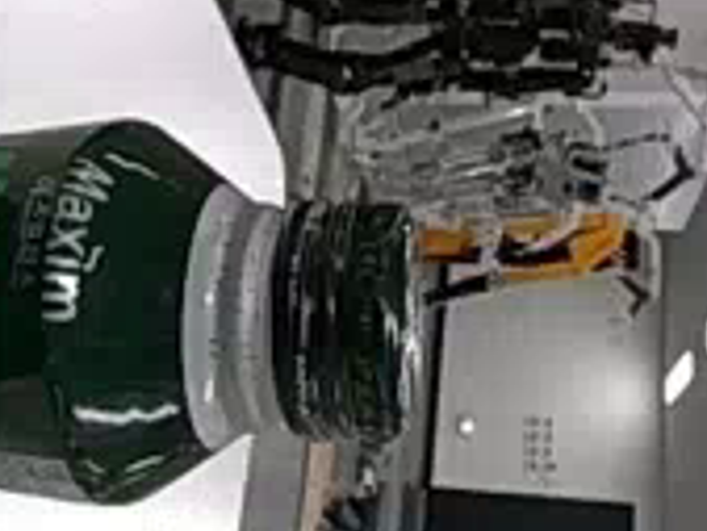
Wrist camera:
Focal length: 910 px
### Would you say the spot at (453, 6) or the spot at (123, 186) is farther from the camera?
spot at (453, 6)

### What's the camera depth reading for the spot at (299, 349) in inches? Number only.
5.2

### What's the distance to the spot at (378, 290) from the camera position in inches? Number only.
5.2

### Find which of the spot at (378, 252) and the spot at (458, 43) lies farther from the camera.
spot at (458, 43)

